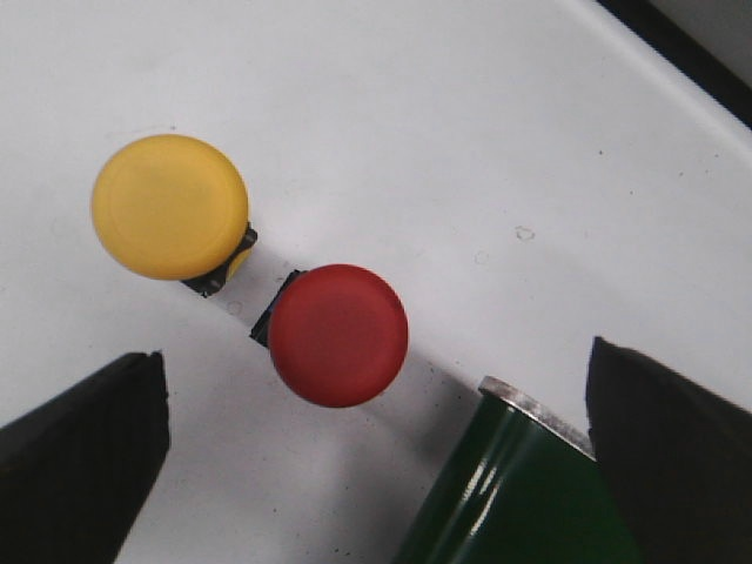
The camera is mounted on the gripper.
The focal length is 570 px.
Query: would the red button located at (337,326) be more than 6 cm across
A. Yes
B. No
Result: B.
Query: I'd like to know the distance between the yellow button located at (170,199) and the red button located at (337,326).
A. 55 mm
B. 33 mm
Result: A.
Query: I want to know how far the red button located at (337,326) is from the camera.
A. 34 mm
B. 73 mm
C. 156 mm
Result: C.
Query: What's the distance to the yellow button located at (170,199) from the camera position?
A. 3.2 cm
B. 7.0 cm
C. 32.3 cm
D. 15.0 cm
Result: D.
